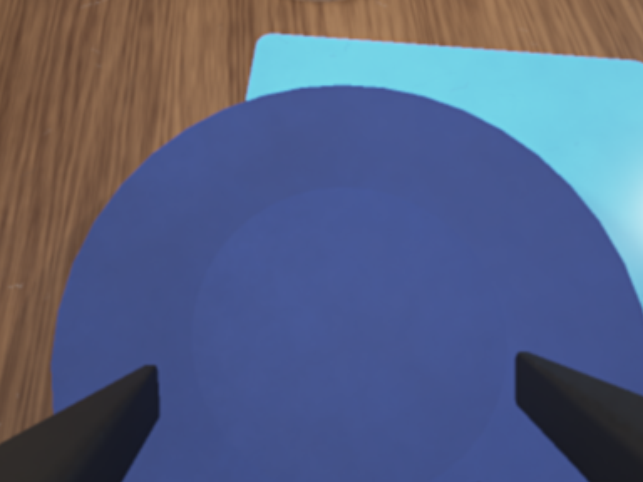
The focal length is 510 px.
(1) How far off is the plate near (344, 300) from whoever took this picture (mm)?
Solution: 228 mm
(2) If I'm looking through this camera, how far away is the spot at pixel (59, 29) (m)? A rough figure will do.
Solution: 0.30 m
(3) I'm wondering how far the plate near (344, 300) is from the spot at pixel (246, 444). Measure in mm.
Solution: 71 mm
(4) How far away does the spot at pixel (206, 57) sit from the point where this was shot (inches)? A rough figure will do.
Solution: 11 in
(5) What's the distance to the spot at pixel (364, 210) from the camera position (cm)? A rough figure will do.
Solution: 25 cm
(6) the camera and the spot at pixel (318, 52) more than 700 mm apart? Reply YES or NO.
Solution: NO
